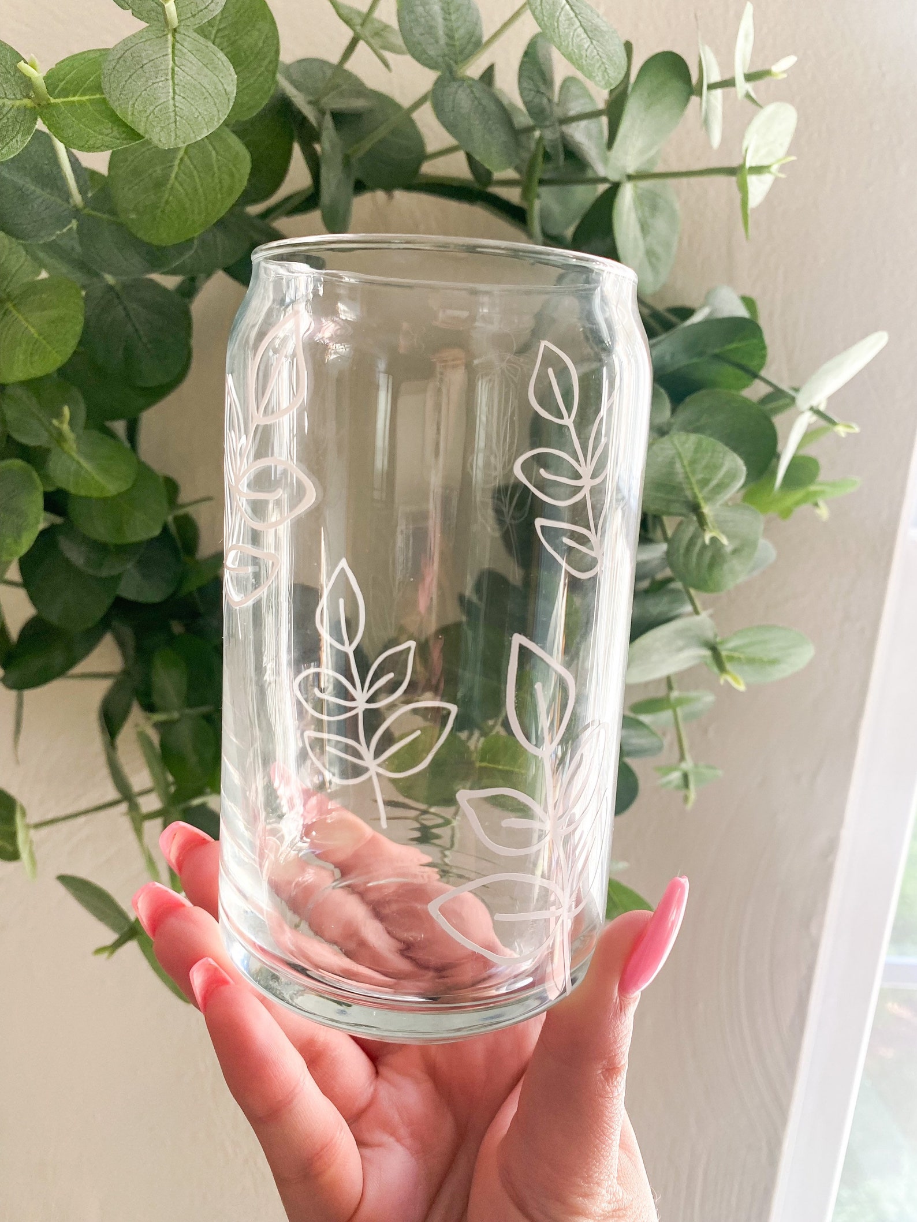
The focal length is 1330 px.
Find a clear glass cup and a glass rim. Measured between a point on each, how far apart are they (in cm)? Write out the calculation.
Clear glass cup: pixel (428, 621), depth ~ 24.5 cm
Glass rim: pixel (439, 245), depth ~ 22.8 cm
Offset across the image ~ 6.5 cm
Depth offset = 24.5 - 22.8 = 1.7 cm
Straight-line distance = sqrt(offset across the image**2 + depth offset**2) = sqrt(6.5**2 + 1.7**2) = 6.7 cm
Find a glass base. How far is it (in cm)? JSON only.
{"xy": [378, 1012], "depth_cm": 24.6}
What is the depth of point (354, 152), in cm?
30.2
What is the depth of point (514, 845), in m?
0.26
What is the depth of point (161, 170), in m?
0.26
